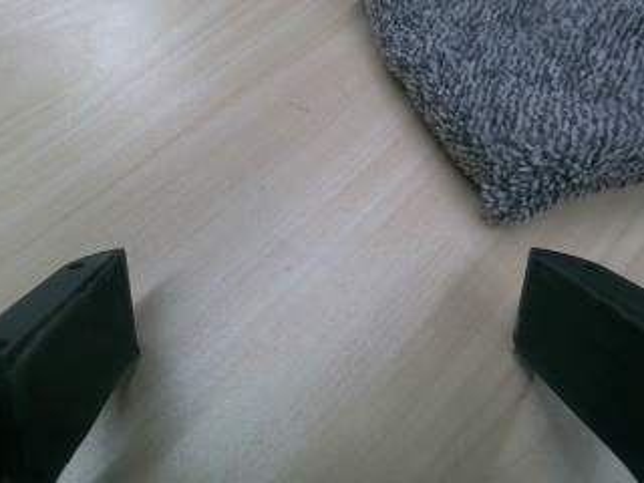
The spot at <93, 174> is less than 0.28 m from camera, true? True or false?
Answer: True
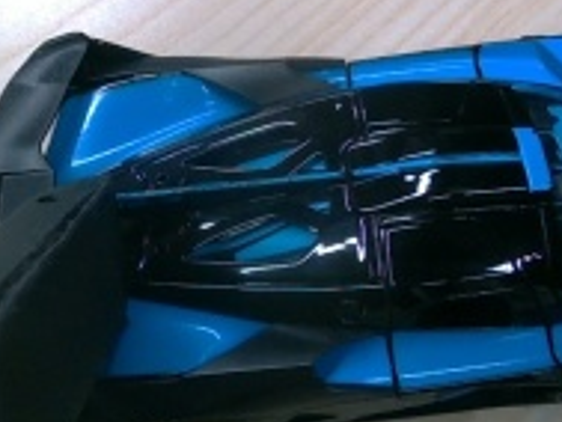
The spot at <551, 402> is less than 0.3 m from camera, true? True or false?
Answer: True
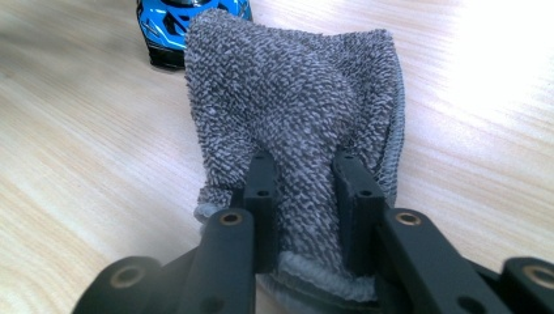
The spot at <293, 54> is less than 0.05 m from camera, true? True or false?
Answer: False
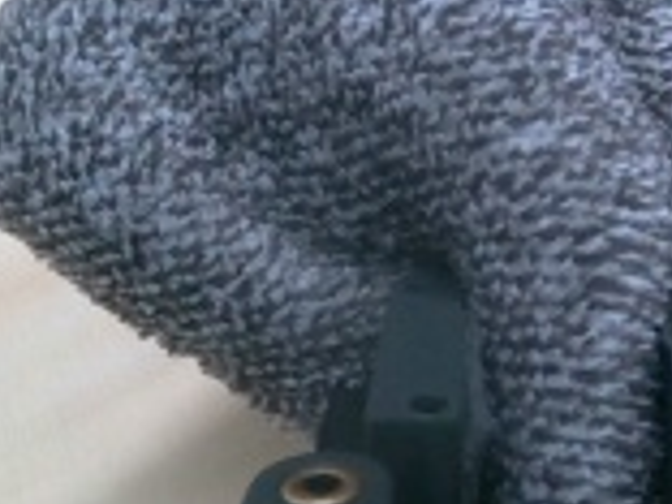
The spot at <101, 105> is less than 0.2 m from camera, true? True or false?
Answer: True
